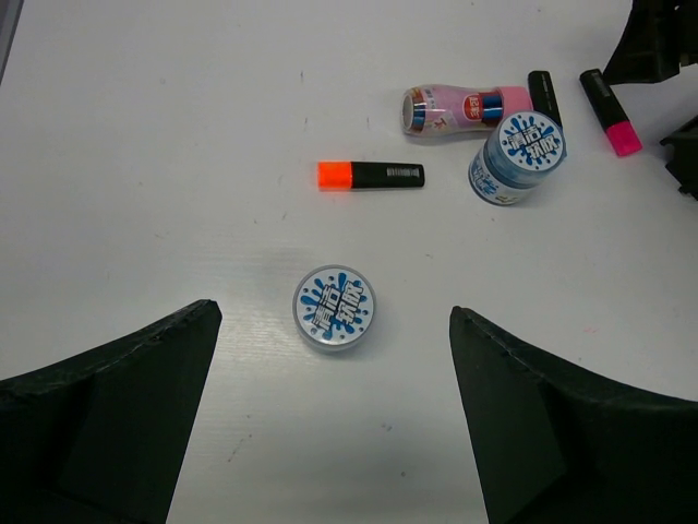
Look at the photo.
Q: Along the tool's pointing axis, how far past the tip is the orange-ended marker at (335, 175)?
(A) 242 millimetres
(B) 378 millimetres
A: A
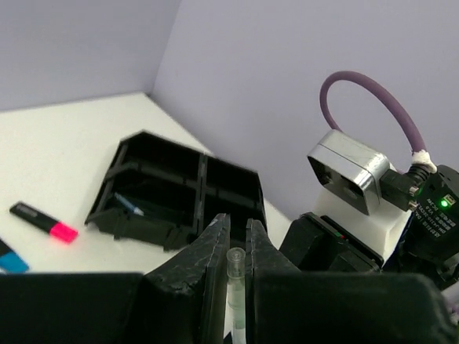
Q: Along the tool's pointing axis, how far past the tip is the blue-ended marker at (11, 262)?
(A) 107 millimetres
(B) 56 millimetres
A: A
